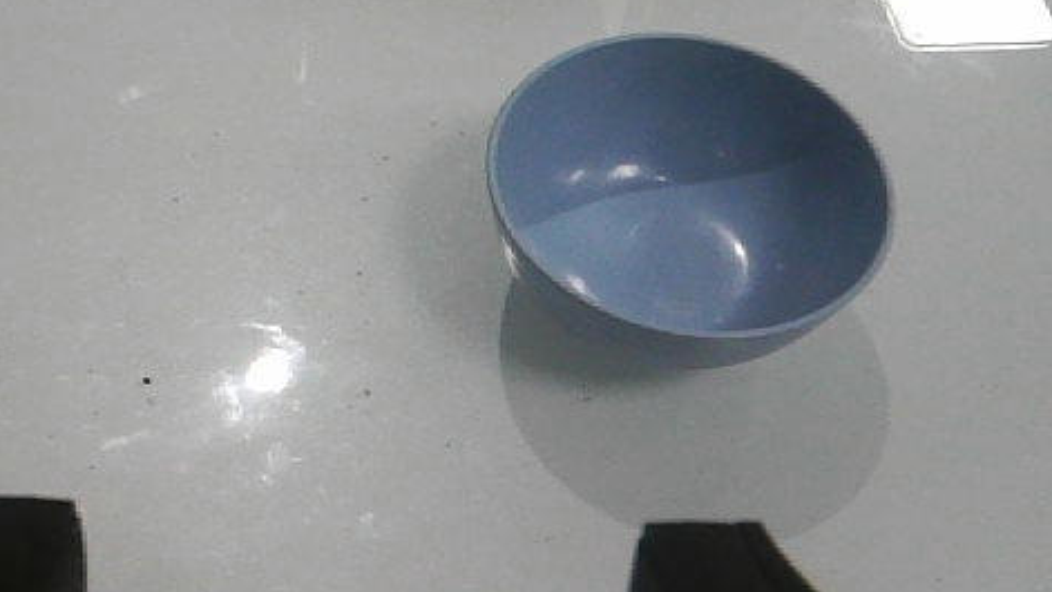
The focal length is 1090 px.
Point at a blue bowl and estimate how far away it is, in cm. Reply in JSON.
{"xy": [693, 202], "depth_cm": 42.5}
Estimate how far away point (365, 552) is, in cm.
35.1
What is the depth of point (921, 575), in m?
0.349
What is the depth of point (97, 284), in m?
0.408
